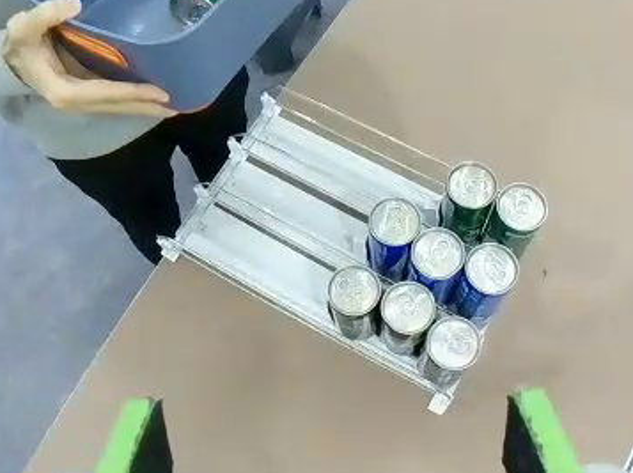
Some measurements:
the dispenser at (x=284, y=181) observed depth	31 inches
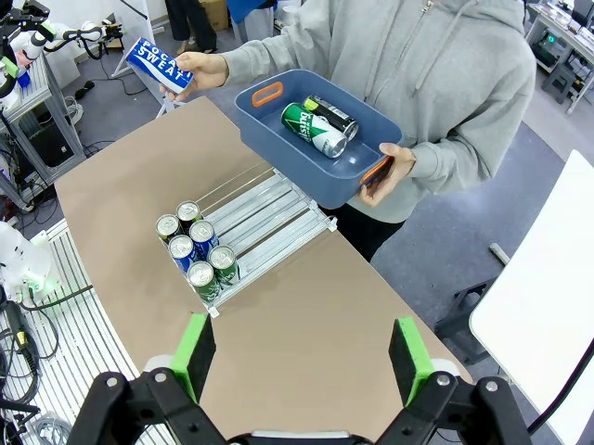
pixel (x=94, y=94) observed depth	91 inches
